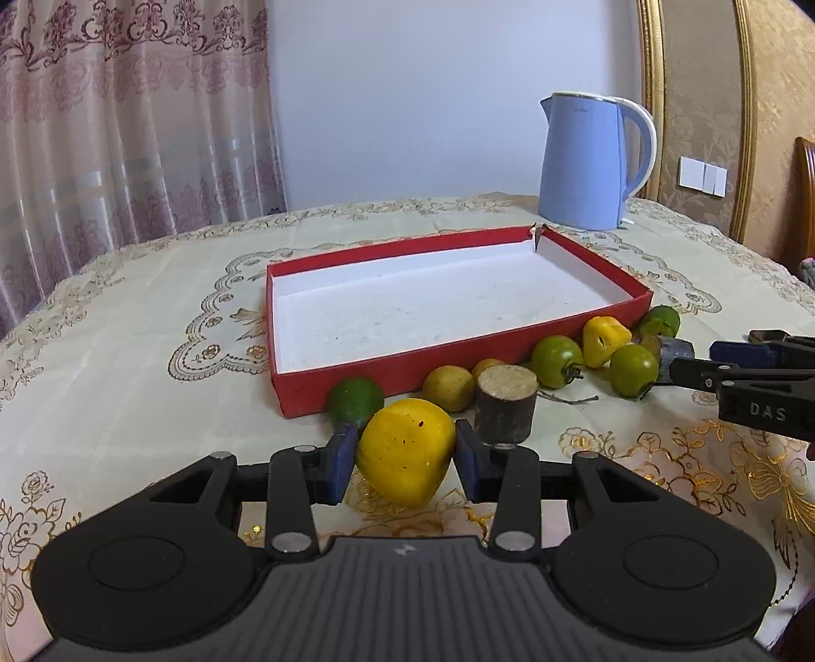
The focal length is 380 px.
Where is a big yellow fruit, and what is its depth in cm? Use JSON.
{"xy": [406, 451], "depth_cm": 12.9}
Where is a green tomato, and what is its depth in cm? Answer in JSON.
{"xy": [557, 360], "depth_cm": 22.7}
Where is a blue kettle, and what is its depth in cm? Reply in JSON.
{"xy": [586, 163], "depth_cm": 50.9}
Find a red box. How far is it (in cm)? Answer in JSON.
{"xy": [408, 364], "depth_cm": 22.6}
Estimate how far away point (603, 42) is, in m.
0.745
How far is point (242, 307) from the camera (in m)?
0.354
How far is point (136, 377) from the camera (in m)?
0.261
